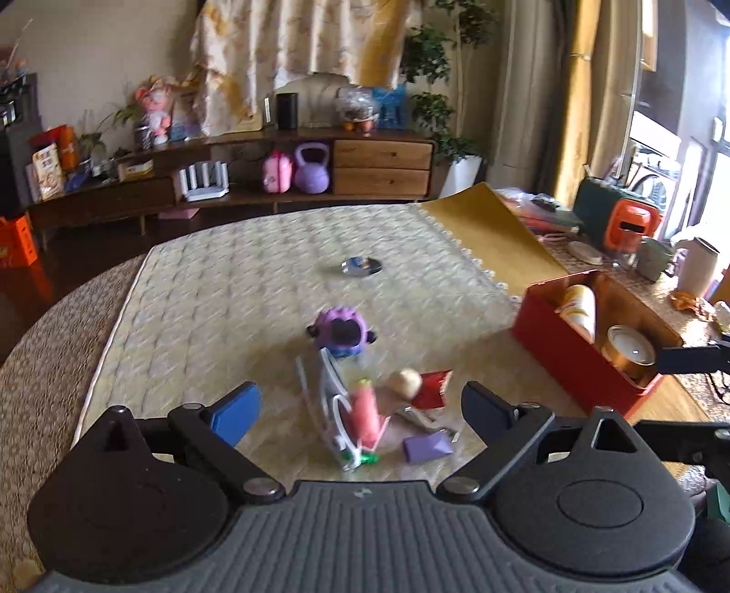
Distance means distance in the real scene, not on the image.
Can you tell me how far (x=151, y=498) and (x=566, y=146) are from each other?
1.872m

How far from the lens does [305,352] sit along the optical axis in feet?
1.132

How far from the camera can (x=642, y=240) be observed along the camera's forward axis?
549mm

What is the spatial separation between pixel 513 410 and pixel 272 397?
0.242 meters

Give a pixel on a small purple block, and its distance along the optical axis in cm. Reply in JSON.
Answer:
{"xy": [427, 447], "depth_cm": 24.7}

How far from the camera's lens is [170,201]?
155.1 centimetres

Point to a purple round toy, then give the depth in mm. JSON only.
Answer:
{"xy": [340, 331], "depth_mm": 312}

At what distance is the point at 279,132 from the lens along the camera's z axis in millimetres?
1606

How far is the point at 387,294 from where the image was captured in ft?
1.436

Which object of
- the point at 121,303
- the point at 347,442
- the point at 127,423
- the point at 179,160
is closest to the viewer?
the point at 127,423

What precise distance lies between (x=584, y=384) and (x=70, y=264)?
2110 millimetres

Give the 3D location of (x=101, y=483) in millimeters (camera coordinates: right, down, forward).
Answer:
(-53, 37, 47)

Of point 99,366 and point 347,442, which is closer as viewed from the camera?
point 347,442

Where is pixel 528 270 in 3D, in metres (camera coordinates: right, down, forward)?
(0.275, -0.055, 0.517)

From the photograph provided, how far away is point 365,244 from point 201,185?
1554 mm

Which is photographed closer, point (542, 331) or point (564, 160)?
point (542, 331)

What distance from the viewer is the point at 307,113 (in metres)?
1.728

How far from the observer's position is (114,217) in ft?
4.967

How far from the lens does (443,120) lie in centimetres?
165.8
